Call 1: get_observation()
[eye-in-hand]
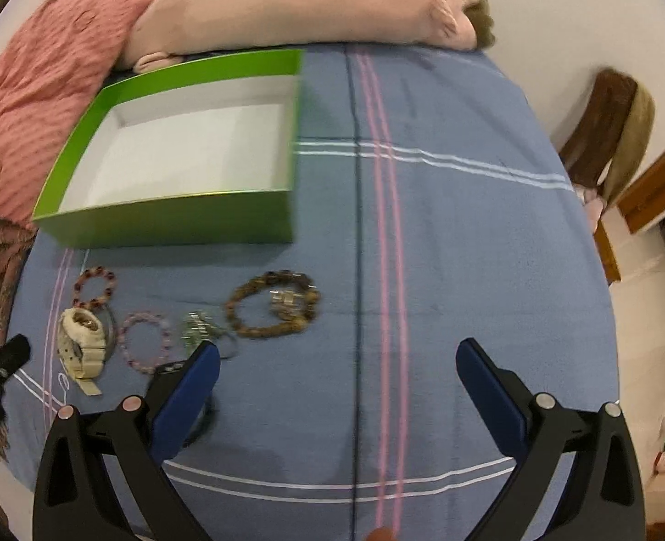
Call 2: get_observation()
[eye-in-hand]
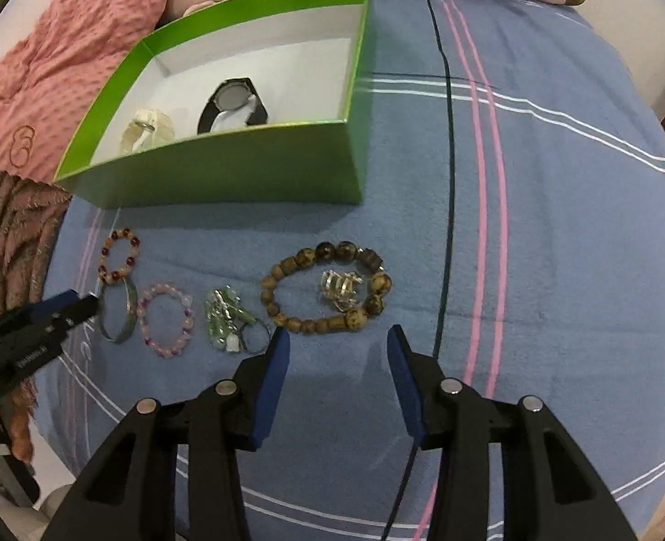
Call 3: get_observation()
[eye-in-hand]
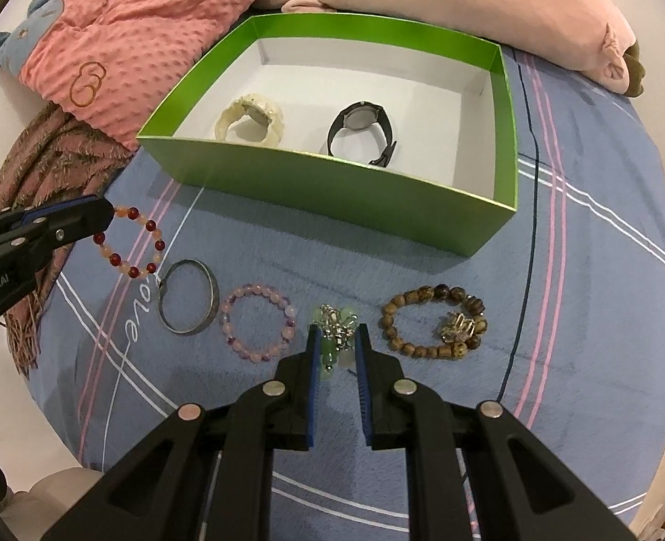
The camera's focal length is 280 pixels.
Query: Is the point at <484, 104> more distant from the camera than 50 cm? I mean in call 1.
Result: no
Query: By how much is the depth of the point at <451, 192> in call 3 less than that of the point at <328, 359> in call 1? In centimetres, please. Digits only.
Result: 7.3
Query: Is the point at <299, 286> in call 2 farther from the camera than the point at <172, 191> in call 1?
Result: no
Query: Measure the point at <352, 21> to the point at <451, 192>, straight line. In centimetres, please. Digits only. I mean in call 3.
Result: 23.0
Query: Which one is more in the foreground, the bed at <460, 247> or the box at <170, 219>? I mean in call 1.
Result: box
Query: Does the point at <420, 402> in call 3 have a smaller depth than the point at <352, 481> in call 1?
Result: yes
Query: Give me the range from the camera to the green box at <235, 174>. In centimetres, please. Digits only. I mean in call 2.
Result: 14.6
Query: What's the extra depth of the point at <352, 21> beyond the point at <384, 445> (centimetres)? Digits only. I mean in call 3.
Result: 13.8
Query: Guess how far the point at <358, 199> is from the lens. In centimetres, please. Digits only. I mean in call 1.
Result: 25.5
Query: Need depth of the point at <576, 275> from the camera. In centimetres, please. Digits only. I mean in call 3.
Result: 17.7
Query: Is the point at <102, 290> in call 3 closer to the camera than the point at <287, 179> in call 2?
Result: no
